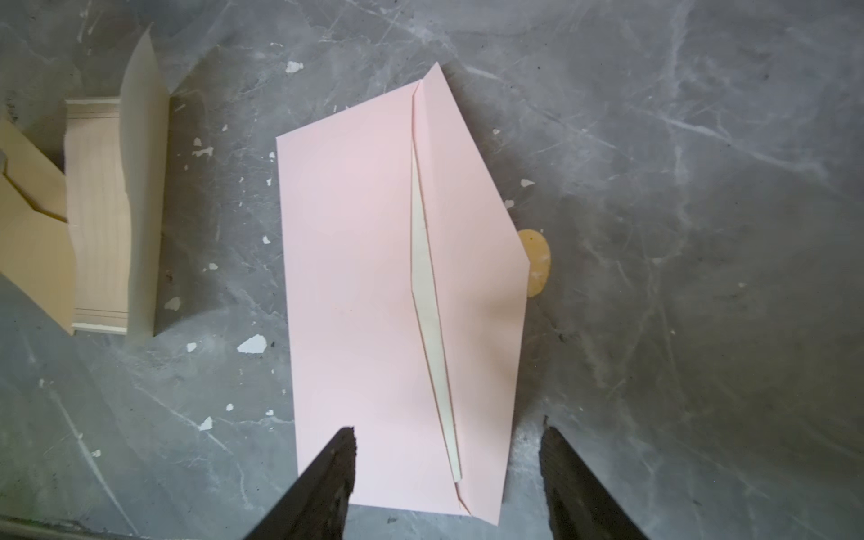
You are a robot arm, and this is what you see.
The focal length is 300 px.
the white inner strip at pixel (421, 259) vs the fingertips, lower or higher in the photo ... Higher
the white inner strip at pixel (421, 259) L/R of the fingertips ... Left
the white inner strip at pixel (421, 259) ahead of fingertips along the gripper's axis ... 9.2 centimetres
